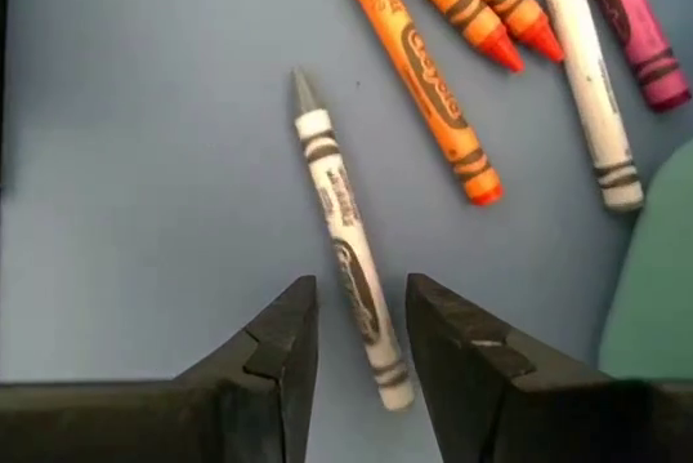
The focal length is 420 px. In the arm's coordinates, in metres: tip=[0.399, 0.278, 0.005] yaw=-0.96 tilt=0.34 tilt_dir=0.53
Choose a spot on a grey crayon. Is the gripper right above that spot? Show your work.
Grey crayon: at (349, 263)
Going straight down, the gripper lands at: (360, 301)
Gap right in the image ≈ -0.003 m
Gap up in the image ≈ 0.011 m
Image right, in the arm's axes = (cos(yaw), sin(yaw)) = (cos(-0.96), sin(-0.96)) = (0.574, -0.819)
Image up, in the arm's axes = (-sin(yaw), cos(yaw)) = (0.819, 0.574)
Move = gap right × image right + gap up × image up = -0.003 × (0.574, -0.819) + 0.011 × (0.819, 0.574) = (0.007, 0.009) m
Target = tip + move = (0.399, 0.278) + (0.007, 0.009) = (0.406, 0.287) m
Length of the move = √(0.007² + 0.009²) = 0.011 m
Lined up (within 0.02 m)? 0.011 < 0.02, so yes
